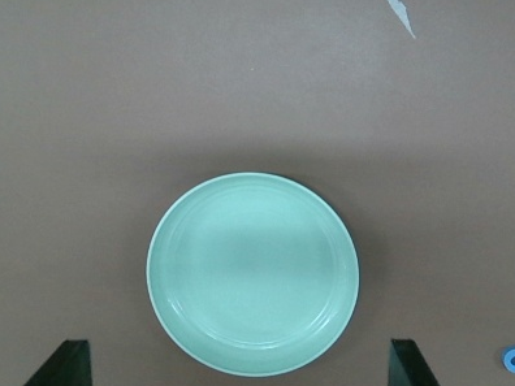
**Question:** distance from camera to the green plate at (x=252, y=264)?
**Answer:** It's about 48.9 cm away.

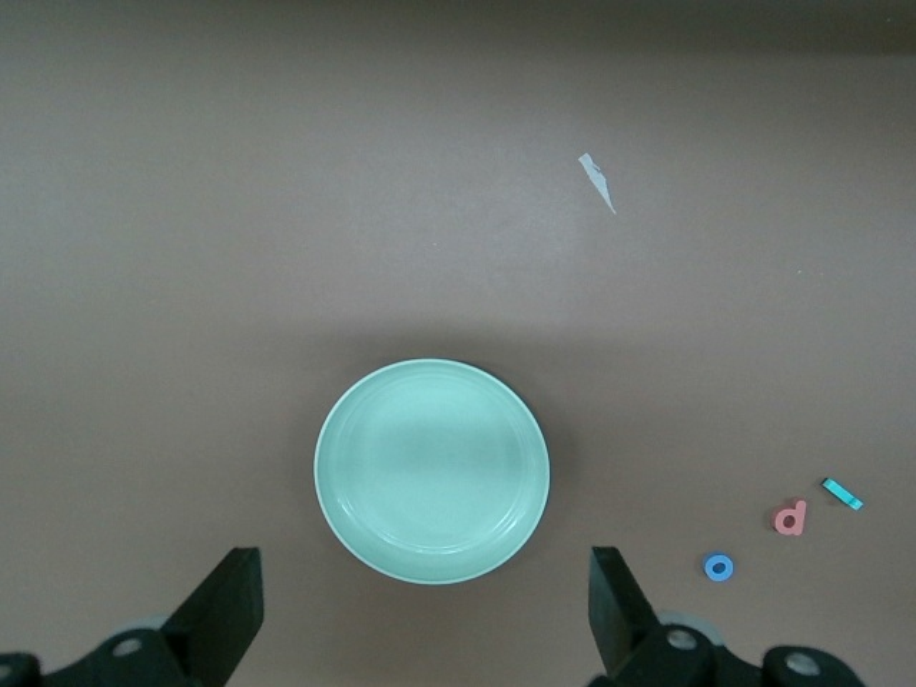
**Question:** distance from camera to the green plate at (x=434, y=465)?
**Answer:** It's about 48.7 cm away.

